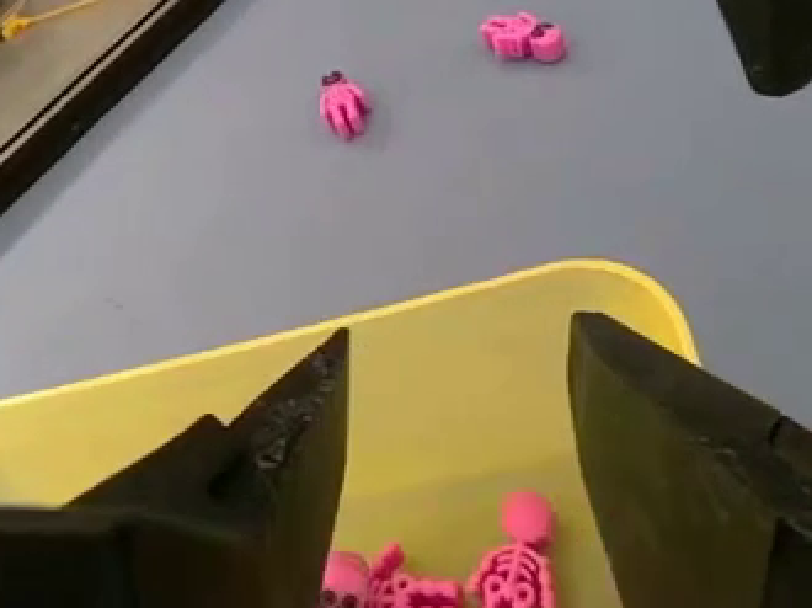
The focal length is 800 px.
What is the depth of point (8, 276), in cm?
33.3
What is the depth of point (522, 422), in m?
0.181
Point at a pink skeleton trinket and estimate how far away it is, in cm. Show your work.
Position in the image: (510, 584)
Edge pixels: (476, 571), (549, 571)
Apparent size = 549 - 476 = 73 px
Real size ≈ 1.6 cm
Depth = focal length × real size / apparent size = 800 × 1.6 / 73 = 17.5 cm
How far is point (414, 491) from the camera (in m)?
0.197
